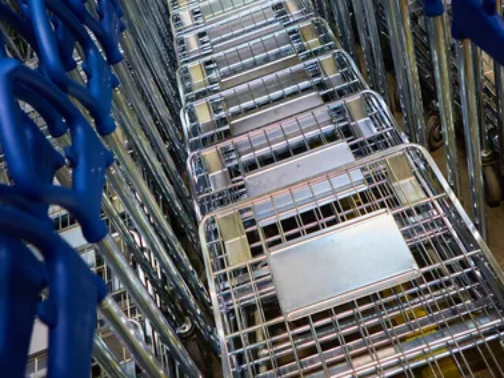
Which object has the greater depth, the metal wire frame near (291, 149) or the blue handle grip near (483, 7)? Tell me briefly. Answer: The metal wire frame, I'd say.
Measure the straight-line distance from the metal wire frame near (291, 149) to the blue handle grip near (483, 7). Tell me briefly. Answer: Straight line: 0.68 meters.
